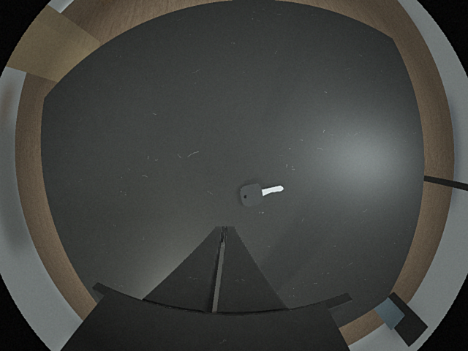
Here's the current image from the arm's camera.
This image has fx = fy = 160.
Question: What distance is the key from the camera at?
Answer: 185mm.

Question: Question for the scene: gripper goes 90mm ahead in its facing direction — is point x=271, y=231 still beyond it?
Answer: No.

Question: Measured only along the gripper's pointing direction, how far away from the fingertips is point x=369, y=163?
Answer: 50mm.

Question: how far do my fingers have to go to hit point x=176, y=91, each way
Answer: Left 65mm, up 151mm, forward 50mm.

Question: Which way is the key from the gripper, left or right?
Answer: Right.

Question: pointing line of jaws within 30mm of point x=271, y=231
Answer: No.

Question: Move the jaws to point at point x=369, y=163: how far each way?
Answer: Right 220mm, up 62mm.

